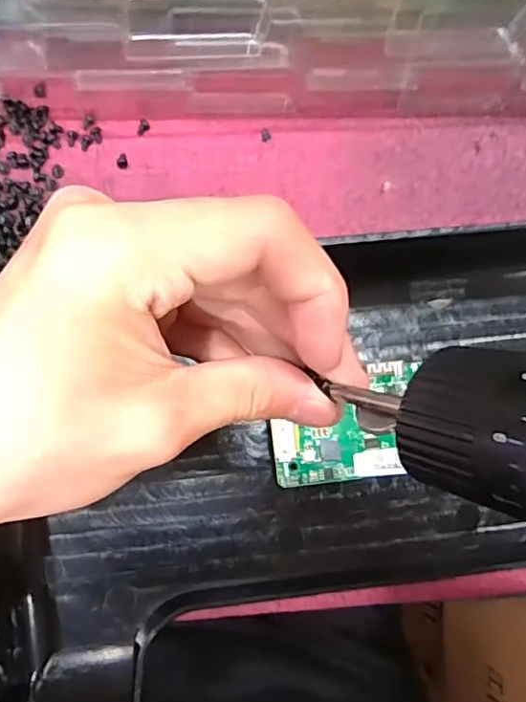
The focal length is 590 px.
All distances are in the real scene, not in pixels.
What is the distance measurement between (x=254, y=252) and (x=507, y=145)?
22.5 centimetres

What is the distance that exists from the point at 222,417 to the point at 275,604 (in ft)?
0.424

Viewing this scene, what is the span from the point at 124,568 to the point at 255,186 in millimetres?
182

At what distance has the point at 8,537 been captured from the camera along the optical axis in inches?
8.35

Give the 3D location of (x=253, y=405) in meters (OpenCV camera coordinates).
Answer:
(-0.005, 0.018, 0.166)

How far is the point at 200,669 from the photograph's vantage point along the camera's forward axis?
380mm

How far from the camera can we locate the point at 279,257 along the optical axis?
0.462 ft

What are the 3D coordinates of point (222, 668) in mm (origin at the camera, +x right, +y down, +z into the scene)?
(-31, 225, 383)

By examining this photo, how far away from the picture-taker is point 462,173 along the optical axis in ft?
1.023

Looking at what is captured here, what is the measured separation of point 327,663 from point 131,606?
239 mm

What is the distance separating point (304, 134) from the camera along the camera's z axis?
0.296 meters

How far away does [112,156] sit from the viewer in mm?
272

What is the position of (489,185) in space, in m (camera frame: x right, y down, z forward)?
(0.102, -0.073, 0.313)

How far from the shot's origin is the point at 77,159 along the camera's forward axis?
267 mm

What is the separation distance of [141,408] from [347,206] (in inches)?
7.15

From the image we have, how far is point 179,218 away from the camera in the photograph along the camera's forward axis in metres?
0.130

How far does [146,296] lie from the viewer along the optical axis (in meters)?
0.129
